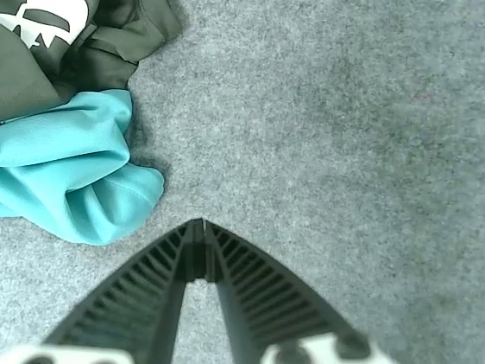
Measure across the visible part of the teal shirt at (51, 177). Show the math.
Real size: about 7.8 cm
Edges: (34, 116), (70, 241)
Apparent size = sqrt((70 - 34)^2 + (241 - 116)^2) = 130 px
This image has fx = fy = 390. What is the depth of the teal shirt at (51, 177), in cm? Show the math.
Depth = focal length * real size / apparent size = 390 * 7.8 / 130 = 23.4 cm
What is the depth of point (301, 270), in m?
0.269
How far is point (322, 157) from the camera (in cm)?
26.8
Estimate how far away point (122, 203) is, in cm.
24.5
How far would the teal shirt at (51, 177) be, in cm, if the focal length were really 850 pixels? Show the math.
Depth = focal length * real size / apparent size = 850 * 7.8 / 130 = 51.0 cm
